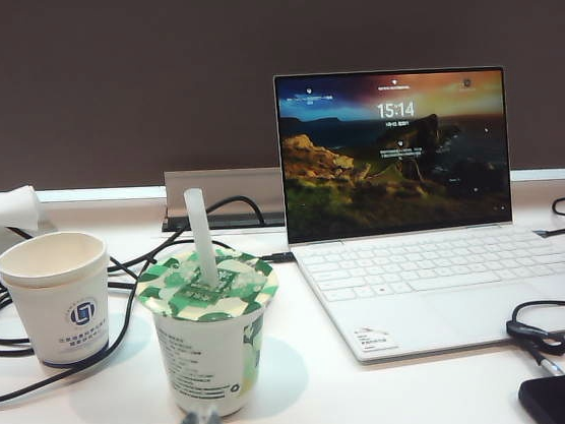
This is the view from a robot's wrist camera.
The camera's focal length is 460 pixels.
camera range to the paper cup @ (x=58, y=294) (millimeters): 319
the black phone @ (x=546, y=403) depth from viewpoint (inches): 12.1
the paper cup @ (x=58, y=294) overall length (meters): 0.101
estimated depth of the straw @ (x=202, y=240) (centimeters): 27.9
